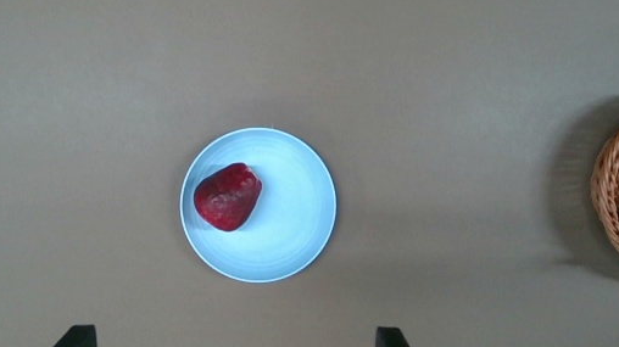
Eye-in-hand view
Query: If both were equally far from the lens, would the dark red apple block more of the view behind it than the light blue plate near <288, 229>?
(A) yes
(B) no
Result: (B)
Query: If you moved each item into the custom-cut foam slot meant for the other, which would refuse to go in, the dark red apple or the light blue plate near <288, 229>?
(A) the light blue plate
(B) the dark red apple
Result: (A)
